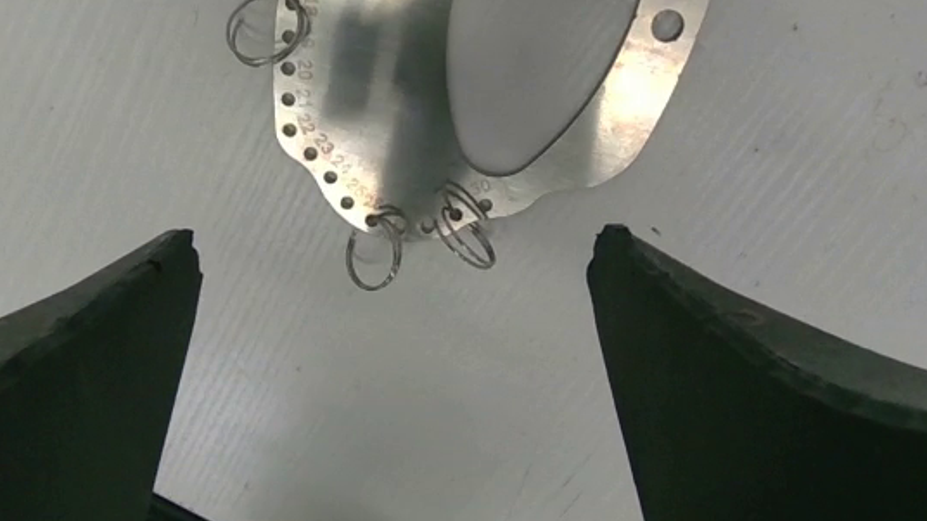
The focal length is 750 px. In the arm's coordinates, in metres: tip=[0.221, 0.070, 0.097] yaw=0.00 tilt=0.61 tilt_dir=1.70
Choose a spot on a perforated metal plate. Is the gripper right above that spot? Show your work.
Perforated metal plate: at (364, 127)
Going straight down, the gripper lands at: (422, 135)
Error right in the picture ≈ -0.018 m
Error up in the picture ≈ 0.002 m
Picture right, in the arm's axes = (cos(yaw), sin(yaw)) = (cos(0.00), sin(0.00)) = (1.000, 0.000)
Picture up, in the arm's axes = (-sin(yaw), cos(yaw)) = (0.000, 1.000)
Move = error right * picture right + error up * picture up = -0.018 * (1.000, 0.000) + 0.002 * (0.000, 1.000) = (-0.018, 0.002) m
New position = tip + move = (0.221, 0.070) + (-0.018, 0.002) = (0.203, 0.072) m
Length of the move = sqrt((-0.018)^2 + 0.002^2) = 0.018 m
Lined up (within 0.02 m)? 0.018 < 0.02, so yes
